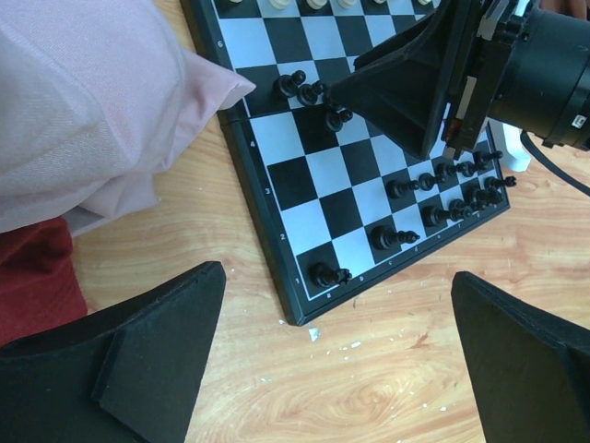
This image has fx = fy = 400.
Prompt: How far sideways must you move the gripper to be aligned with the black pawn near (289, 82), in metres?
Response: 0.035 m left

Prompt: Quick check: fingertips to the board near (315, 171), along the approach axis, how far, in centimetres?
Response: approx. 13.1 cm

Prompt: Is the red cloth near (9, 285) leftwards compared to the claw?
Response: yes

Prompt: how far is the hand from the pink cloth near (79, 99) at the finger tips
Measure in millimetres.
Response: approx. 96 mm

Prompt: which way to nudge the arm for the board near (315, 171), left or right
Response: left

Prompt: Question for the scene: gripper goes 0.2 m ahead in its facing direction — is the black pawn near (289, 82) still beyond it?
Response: no

